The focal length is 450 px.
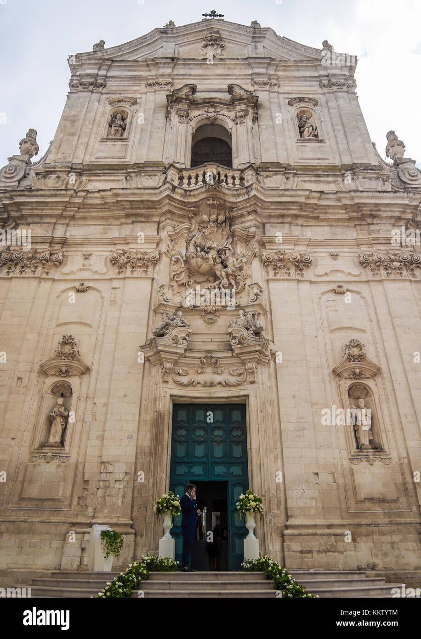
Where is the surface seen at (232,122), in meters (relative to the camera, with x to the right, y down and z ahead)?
(0.81, -7.15, 16.36)

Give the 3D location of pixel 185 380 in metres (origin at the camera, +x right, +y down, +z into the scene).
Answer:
(-0.59, 1.47, 10.82)

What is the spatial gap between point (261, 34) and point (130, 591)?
2065 cm

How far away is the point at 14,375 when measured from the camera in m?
11.0

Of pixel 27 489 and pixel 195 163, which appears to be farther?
pixel 195 163

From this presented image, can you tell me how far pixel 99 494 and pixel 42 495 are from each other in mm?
1278

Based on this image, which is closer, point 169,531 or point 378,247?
point 169,531

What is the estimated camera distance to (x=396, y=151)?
619 inches

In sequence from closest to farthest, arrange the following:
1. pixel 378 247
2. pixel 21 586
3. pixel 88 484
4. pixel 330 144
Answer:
pixel 21 586
pixel 88 484
pixel 378 247
pixel 330 144

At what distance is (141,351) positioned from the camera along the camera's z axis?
11.2 metres

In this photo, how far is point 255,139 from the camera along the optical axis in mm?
15828

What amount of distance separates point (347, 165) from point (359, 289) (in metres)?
4.93

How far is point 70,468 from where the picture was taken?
33.0 ft

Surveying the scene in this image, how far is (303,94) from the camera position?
57.6 feet

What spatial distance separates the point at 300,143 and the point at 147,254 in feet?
24.4

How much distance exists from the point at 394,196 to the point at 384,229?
3.42 ft

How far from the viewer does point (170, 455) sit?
10.3m

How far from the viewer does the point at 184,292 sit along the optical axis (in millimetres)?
12367

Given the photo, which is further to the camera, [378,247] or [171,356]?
[378,247]

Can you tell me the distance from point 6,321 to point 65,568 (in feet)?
20.3

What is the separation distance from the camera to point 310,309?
1219cm

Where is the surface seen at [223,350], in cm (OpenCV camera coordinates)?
(33, 76, 1119)

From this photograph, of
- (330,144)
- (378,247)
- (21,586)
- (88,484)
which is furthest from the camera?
(330,144)
